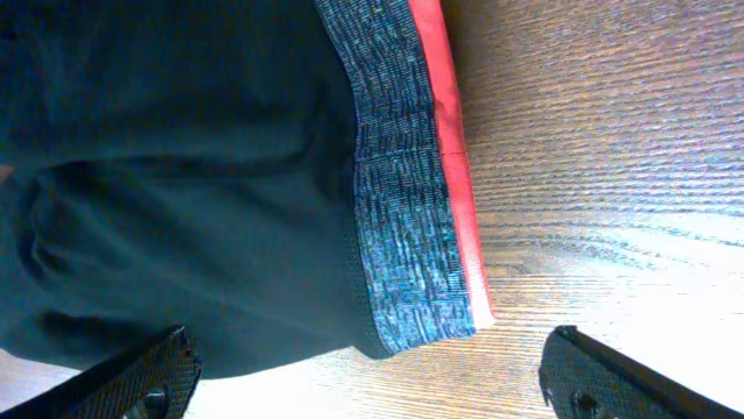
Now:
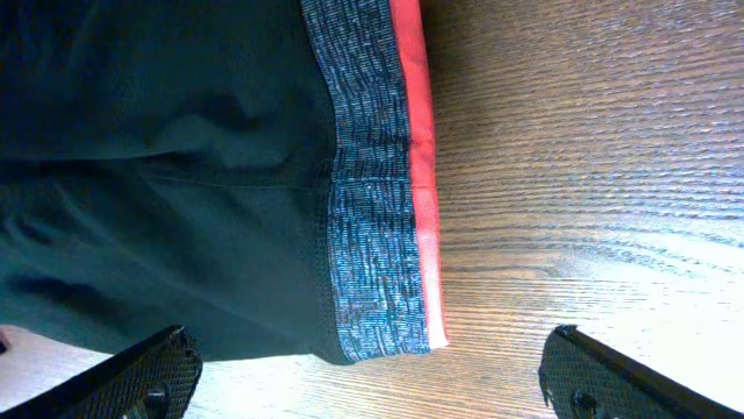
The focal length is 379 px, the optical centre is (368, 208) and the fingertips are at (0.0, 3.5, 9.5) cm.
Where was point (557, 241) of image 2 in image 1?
[525, 238]
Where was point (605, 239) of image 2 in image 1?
[570, 235]
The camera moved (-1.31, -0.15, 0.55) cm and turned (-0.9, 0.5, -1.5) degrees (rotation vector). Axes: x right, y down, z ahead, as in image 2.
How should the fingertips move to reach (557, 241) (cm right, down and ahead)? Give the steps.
Same point in image 1: (525, 238)
Lens distortion: small
Corrected for the turn = (525, 238) rotated by (0.9, -0.5, 1.5) degrees = (520, 236)
Shift in x = 520 − 557 = -37 px
Pixels from centre = 520 − 368 = 152 px
Depth = (focal length × move right − pixels from centre × move ahead) / shift = (379 × (-1.31) − 152 × 0.55) / (-37) = (-496.49 − 83.6) / (-37) = -580.09 / (-37) = 15.7 cm
Right of the camera = (x − centre x) × depth / focal length = (557 − 368) × 15.7 / 379 = 7.8 cm
Down from the camera = (y − centre y) × depth / focal length = (241 − 208) × 15.7 / 379 = 1.4 cm
Offset = (right, down, depth) − fingertips = (7.8, 1.4, 15.7) − (0.0, 3.5, 9.5) = (7.8, -2.1, 6.2) cm
Would closing now pinch that exact spot? no
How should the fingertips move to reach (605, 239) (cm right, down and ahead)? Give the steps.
Same point in image 1: (570, 235)
Lens distortion: small
Corrected for the turn = (570, 235) rotated by (0.9, -0.5, 1.5) degrees = (565, 234)
Shift in x = 565 − 605 = -40 px
Pixels from centre = 565 − 368 = 197 px
Depth = (focal length × move right − pixels from centre × move ahead) / shift = (379 × (-1.31) − 197 × 0.55) / (-40) = (-496.49 − 108.35) / (-40) = -604.84 / (-40) = 15.1 cm
Right of the camera = (x − centre x) × depth / focal length = (605 − 368) × 15.1 / 379 = 9.4 cm
Down from the camera = (y − centre y) × depth / focal length = (239 − 208) × 15.1 / 379 = 1.2 cm
Offset = (right, down, depth) − fingertips = (9.4, 1.2, 15.1) − (0.0, 3.5, 9.5) = (9.4, -2.3, 5.6) cm
Would closing now pinch that exact spot? no
